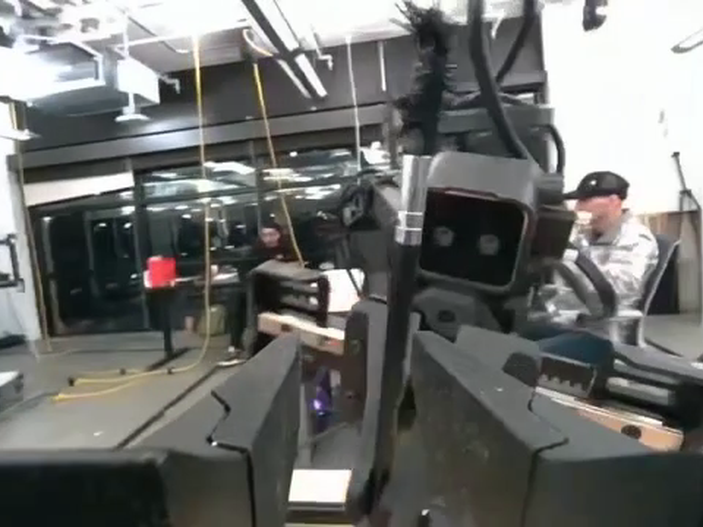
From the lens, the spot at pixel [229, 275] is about 4.3 metres away.
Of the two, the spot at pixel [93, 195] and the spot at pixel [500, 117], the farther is the spot at pixel [93, 195].
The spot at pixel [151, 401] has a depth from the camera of 3.5 metres.
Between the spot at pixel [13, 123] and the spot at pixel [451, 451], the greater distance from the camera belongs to the spot at pixel [13, 123].
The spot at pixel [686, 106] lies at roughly 3.8 metres from the camera.
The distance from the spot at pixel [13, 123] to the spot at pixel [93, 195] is 1.0 metres.
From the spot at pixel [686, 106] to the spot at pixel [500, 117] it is 4.5 metres.
